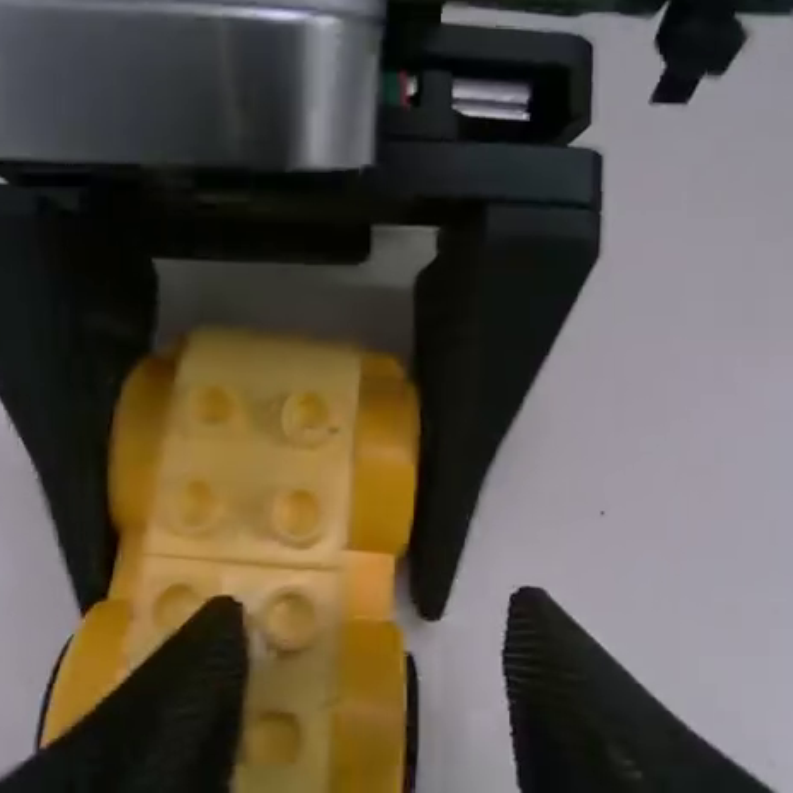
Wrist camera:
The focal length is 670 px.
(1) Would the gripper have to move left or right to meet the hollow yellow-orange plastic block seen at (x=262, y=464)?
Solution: My answer: left.
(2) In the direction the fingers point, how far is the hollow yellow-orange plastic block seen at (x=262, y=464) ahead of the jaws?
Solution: 0.022 m more.
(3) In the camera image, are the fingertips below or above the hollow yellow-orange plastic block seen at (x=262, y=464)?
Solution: In the camera image, the fingertips are below the hollow yellow-orange plastic block seen at (x=262, y=464).
